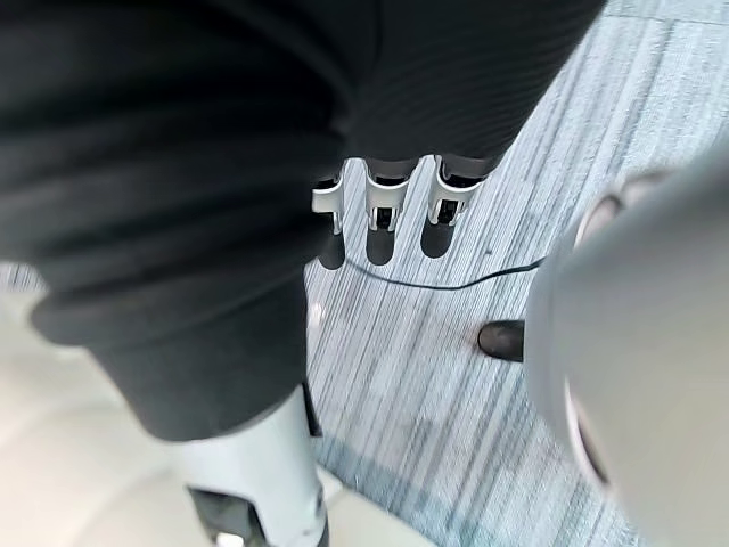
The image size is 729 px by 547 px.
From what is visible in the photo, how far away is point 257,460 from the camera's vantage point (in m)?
0.069

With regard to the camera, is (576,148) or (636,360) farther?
(576,148)

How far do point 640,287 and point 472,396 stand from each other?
19.42 inches

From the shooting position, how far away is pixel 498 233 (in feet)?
1.860

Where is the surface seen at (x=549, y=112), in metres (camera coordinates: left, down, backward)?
(-0.301, -0.272, -0.541)

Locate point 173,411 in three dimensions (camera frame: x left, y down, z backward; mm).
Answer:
(33, 22, -62)

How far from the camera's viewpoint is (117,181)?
0.042 m

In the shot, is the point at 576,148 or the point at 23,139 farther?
the point at 576,148

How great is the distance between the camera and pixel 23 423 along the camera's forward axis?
46.3cm

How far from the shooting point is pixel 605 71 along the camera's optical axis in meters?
0.512

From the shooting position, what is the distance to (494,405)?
55.8 centimetres

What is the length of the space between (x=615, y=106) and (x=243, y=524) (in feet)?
2.195

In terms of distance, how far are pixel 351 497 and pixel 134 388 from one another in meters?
0.601

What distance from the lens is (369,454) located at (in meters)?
0.631

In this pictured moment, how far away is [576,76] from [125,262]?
2.237 ft

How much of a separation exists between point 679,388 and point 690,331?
0.020 meters

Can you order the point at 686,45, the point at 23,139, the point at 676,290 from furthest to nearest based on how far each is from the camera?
1. the point at 686,45
2. the point at 676,290
3. the point at 23,139

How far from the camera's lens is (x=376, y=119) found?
0.065 m

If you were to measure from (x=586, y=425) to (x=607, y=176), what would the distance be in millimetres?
495

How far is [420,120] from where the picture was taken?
0.224 ft

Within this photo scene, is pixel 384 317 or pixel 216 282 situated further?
pixel 384 317

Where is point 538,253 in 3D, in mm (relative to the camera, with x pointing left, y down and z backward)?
(-284, -52, -541)

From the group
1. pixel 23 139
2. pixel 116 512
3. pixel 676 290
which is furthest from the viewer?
pixel 116 512
